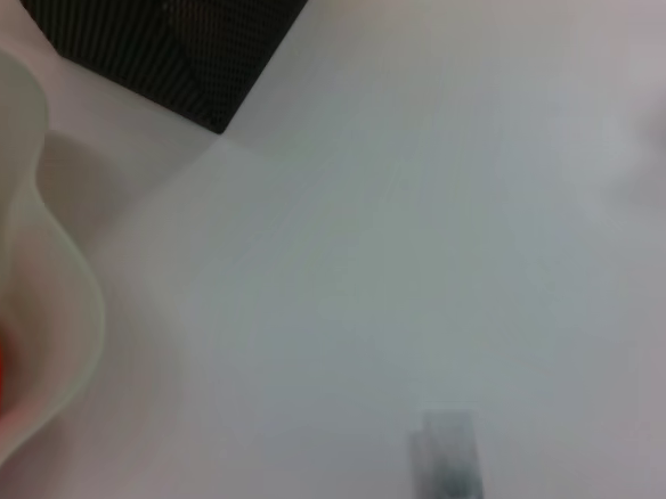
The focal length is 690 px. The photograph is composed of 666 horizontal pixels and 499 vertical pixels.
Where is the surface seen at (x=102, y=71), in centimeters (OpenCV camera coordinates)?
(-8.2, -6.4, 25.0)

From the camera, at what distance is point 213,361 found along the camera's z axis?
22.3cm

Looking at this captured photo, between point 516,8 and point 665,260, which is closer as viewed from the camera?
point 665,260

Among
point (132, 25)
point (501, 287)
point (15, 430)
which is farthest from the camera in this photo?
point (501, 287)

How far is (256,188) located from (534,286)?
0.325 feet

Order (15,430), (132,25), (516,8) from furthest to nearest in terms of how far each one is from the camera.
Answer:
(516,8), (132,25), (15,430)

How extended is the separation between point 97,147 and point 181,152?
3.0cm

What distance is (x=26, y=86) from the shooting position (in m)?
0.198

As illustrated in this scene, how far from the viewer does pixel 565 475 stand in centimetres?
20.7

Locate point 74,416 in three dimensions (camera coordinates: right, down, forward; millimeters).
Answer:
(-82, 53, 220)

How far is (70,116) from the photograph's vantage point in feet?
0.831

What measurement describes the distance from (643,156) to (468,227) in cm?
6.5

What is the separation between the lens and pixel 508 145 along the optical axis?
9.54 inches

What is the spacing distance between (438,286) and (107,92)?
0.455ft

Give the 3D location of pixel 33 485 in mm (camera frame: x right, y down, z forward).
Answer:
(-92, 73, 214)

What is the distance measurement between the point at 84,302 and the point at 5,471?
0.075 m

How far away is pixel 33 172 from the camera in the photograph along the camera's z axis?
183 millimetres

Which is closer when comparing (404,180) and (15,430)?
(15,430)

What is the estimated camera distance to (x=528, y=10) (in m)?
0.259

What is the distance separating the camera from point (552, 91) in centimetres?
24.9

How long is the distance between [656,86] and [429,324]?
11.8cm

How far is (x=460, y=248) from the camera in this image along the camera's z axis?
9.10 inches

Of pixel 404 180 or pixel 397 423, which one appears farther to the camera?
pixel 404 180
